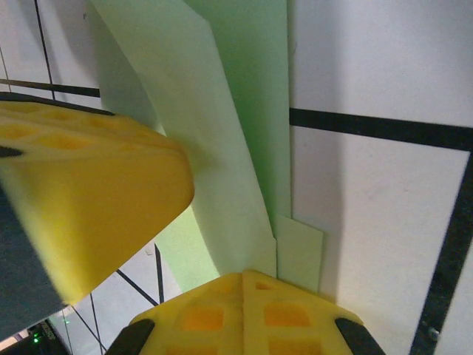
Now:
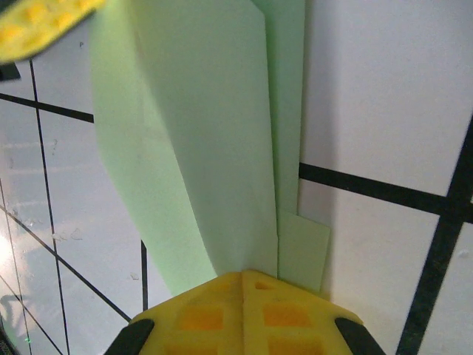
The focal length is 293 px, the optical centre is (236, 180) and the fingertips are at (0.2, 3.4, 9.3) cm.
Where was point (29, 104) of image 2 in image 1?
[45, 88]
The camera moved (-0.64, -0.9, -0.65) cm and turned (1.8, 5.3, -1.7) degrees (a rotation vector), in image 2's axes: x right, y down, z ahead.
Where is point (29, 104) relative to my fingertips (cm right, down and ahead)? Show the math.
Same point in image 1: (45, 88)
Lens distortion: small
Without the rotation = (45, 88) rotated by (-1.8, -5.3, 1.7) degrees = (9, 86)
Disparity in x = 9 - 29 = -20 px
Pixels from centre = 9 - 236 = -227 px
Depth = (focal length × move right - pixels from centre × move ahead) / disparity = (293 × (-0.64) - (-227) × (-0.65)) / (-20) = (-187.52 - 147.55) / (-20) = -335.07 / (-20) = 16.8 cm
Right of the camera = (x - centre x) × depth / focal length = (29 - 236) × 16.8 / 293 = -11.9 cm
Down from the camera = (y - centre y) × depth / focal length = (104 - 180) × 16.8 / 293 = -4.4 cm
From the fingertips = (right, down, depth) - fingertips = (-11.9, -4.4, 16.8) - (0.2, 3.4, 9.3) = (-12.1, -7.8, 7.5) cm
Would the fingertips close on that exact spot? no
